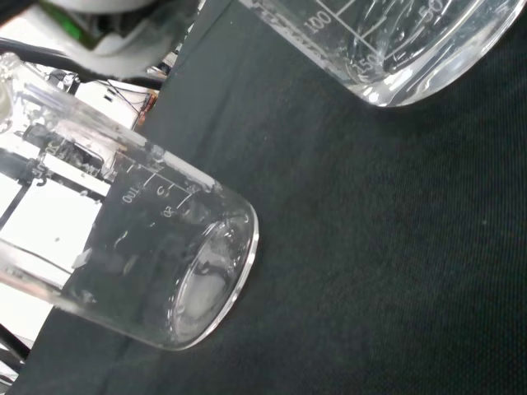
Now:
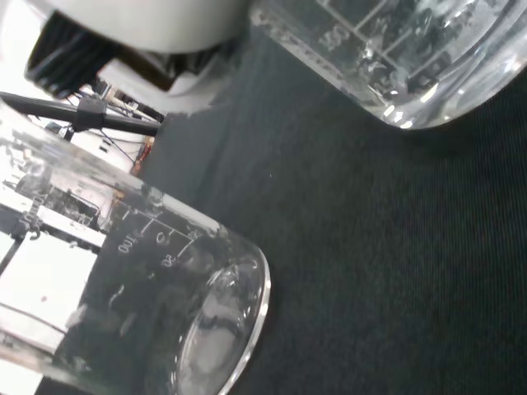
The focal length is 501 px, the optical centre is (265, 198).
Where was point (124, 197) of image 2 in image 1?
[127, 150]
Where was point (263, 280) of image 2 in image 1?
[252, 233]
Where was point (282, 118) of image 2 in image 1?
[279, 81]
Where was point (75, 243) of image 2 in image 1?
[85, 192]
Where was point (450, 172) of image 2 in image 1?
[415, 144]
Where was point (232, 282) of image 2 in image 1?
[225, 234]
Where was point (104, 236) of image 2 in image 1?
[108, 186]
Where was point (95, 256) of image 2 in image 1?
[101, 204]
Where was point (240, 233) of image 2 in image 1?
[235, 189]
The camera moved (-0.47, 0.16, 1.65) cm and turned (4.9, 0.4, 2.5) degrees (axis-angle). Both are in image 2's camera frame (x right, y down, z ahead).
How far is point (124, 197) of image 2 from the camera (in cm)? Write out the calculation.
Match in image 1: (127, 150)
Lens distortion: small
Corrected for the turn = (127, 150) rotated by (-4.9, -0.4, -2.5) degrees = (123, 199)
Shift in y = 199 - 197 = 2 px, too small to triangulate
Depth by eye ≈ 14.9 cm
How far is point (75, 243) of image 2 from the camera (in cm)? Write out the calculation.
Match in image 1: (85, 192)
Lens distortion: small
Corrected for the turn = (85, 192) rotated by (-4.9, -0.4, -2.5) degrees = (81, 243)
Shift in x = 81 - 75 = 6 px, too small to triangulate
Depth by eye ≈ 13.6 cm
